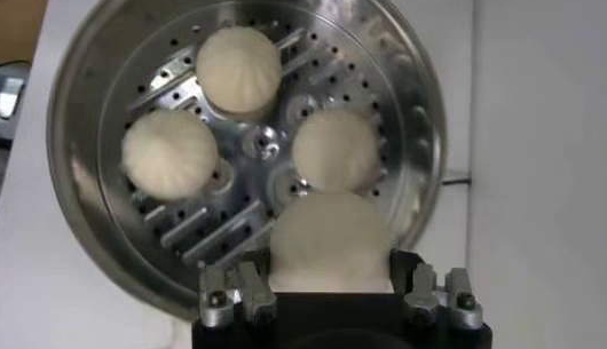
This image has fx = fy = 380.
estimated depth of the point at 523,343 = 39 cm
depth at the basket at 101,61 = 30 cm
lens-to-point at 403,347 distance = 13 cm
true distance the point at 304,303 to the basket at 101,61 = 26 cm
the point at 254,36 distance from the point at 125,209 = 19 cm
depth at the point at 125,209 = 33 cm
